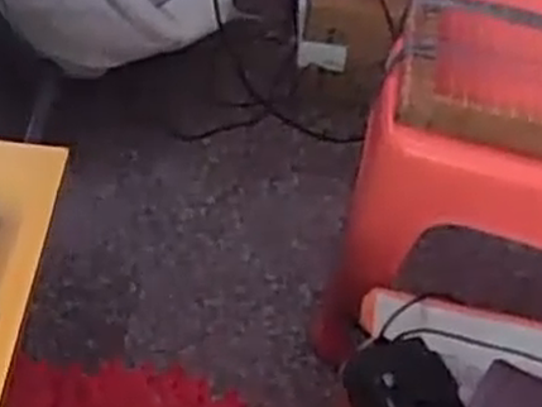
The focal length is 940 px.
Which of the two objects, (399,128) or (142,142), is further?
(142,142)

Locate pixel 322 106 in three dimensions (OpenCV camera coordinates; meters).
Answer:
(0.070, -0.137, 1.353)

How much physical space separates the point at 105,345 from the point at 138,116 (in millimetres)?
385

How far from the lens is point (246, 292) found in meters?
1.15

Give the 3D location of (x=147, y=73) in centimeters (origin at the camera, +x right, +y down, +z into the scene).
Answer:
(-17.4, -18.2, 130.9)

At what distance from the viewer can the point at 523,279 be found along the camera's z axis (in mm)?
1172

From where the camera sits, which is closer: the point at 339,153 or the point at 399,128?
the point at 399,128

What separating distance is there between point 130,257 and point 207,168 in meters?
0.19

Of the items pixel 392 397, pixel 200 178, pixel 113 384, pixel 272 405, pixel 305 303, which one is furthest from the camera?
pixel 200 178

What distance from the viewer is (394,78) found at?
0.91 meters

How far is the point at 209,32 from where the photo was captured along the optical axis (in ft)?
4.36

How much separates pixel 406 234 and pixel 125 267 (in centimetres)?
38.0

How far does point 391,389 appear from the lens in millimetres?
794

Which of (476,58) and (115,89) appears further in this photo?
(115,89)

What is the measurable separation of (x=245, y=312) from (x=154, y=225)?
0.17 metres

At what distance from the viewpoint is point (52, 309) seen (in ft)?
3.49

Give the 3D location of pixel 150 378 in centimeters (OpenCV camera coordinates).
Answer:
(-11.6, 16.9, 90.4)

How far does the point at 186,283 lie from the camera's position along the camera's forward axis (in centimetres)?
114.6

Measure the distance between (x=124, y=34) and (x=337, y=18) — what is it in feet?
0.97

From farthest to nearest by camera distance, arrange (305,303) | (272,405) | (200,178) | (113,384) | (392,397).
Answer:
1. (200,178)
2. (305,303)
3. (272,405)
4. (113,384)
5. (392,397)

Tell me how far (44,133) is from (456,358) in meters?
0.64

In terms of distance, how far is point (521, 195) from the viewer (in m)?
0.88

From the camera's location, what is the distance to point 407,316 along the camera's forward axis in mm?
895
